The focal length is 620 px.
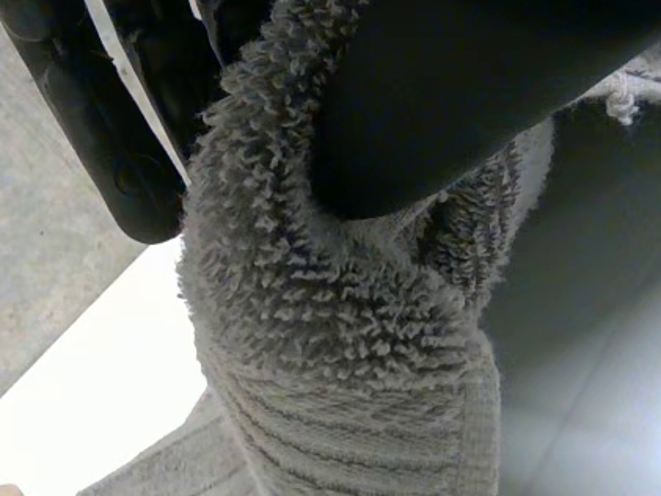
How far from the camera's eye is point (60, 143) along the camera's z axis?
61.5 centimetres

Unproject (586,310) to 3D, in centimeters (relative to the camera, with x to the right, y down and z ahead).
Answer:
(9.4, 2.3, 22.8)

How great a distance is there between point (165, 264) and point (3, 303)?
170 millimetres

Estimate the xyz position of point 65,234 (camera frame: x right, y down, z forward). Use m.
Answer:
(-0.272, -0.014, 0.623)

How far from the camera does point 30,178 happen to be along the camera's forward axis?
1.974 feet

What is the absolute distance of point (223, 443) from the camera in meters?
0.298

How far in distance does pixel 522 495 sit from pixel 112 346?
0.392 meters

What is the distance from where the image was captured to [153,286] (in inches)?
21.73

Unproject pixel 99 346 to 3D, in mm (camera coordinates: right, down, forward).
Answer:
(-198, 84, 524)

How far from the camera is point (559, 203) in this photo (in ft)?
0.913

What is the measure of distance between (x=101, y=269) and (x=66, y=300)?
4.7 cm

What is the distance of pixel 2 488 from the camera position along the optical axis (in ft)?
0.982

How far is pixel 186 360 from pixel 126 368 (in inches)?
3.11

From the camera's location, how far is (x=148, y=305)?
1.718 feet

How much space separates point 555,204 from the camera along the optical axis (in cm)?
27.9

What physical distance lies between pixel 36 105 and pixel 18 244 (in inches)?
5.46

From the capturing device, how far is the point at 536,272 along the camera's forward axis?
10.09 inches
